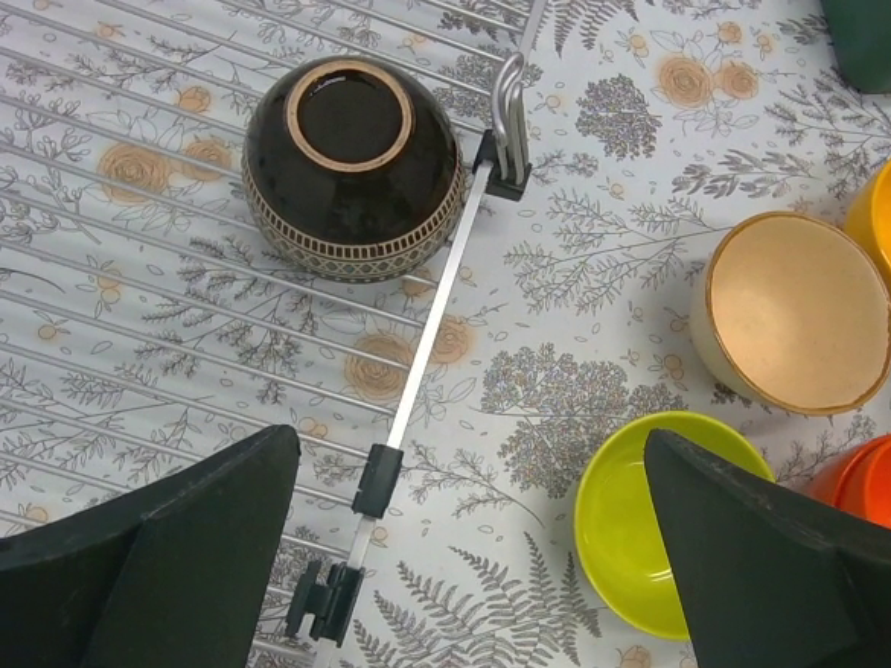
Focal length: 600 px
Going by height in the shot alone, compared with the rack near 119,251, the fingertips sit lower.
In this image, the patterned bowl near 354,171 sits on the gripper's left.
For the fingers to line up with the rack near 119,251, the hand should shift 20.0 centimeters to the left.
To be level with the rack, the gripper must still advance 18.1 centimeters.
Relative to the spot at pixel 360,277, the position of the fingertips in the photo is lower.
